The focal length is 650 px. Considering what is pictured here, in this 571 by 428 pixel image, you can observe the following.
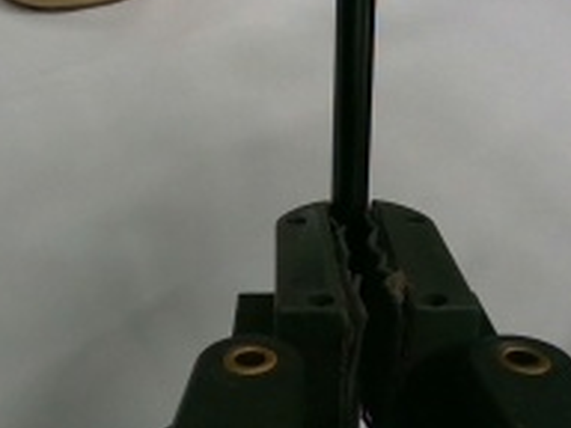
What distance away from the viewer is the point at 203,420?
0.206 feet

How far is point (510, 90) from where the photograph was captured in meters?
0.349

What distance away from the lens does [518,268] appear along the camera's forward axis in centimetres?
25.3

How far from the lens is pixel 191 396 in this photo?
0.218 feet

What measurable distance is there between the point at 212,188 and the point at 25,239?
65 millimetres

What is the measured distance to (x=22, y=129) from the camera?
20.9cm

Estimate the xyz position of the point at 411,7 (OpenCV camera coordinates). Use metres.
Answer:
(0.072, -0.118, 0.371)

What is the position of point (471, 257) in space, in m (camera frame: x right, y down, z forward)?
(0.071, 0.017, 0.247)

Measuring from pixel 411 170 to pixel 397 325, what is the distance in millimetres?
193

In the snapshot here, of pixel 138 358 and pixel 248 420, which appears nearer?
pixel 248 420

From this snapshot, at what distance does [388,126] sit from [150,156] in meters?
0.113

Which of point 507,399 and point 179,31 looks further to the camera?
point 179,31

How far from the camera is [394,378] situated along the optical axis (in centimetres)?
8.1

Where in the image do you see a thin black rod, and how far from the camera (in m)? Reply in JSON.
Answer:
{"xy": [355, 46], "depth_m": 0.109}

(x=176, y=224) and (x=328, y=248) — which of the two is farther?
(x=176, y=224)

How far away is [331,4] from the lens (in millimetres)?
339

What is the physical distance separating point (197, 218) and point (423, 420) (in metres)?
0.140

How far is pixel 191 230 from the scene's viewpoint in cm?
20.7
